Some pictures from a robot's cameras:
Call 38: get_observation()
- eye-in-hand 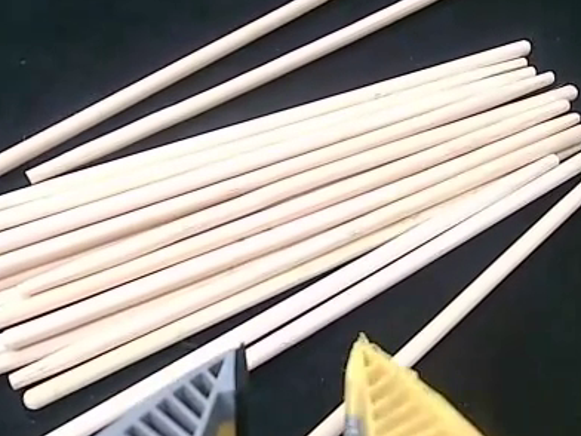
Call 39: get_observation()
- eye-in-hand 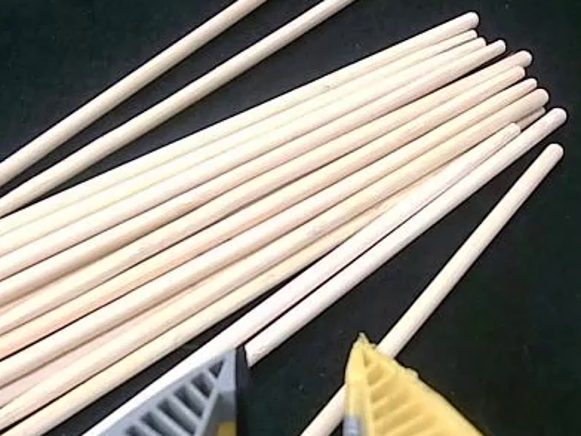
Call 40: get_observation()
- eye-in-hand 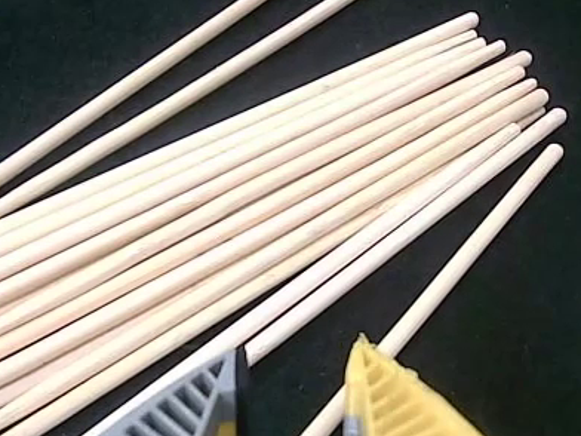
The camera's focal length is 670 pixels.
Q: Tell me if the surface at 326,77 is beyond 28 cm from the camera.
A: no
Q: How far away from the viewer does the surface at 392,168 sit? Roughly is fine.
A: 20 cm
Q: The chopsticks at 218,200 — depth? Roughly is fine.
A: 20 cm
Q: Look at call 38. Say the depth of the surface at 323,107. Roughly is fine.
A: 22 cm
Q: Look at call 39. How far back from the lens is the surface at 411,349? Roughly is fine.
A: 18 cm
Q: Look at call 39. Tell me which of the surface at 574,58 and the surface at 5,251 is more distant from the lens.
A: the surface at 574,58
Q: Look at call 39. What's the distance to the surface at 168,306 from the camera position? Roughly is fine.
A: 18 cm
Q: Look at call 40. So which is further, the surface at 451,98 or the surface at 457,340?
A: the surface at 451,98
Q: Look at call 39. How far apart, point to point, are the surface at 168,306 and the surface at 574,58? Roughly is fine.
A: 16 cm
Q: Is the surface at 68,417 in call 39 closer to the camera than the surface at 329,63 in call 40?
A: yes
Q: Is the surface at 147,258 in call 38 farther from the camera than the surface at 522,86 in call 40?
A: no
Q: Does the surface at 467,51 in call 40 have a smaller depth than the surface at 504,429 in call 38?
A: no
